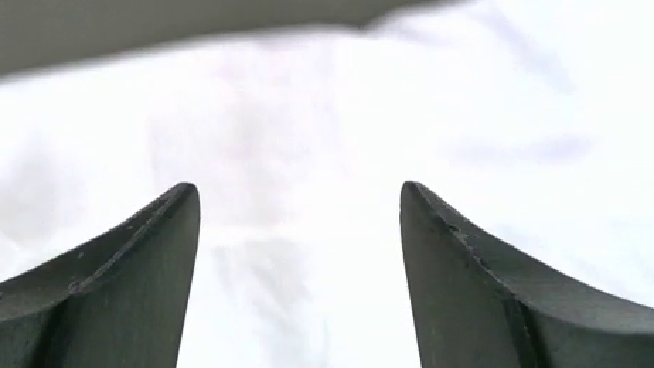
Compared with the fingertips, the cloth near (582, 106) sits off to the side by 15.3 cm right.
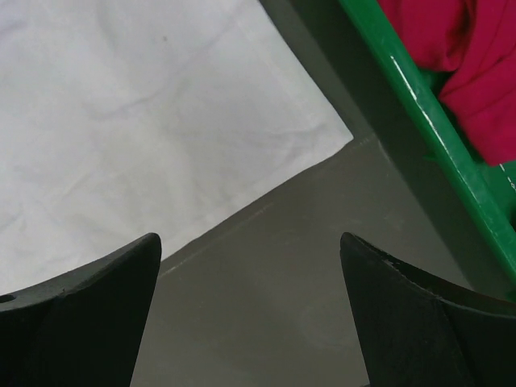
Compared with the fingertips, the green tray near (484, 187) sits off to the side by 12.3 cm right.
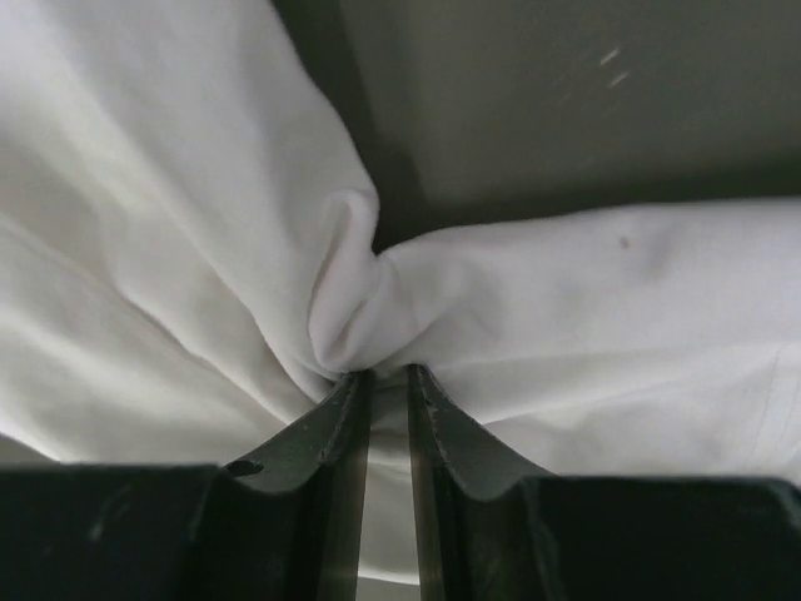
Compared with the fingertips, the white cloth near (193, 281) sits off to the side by 5.2 cm left.
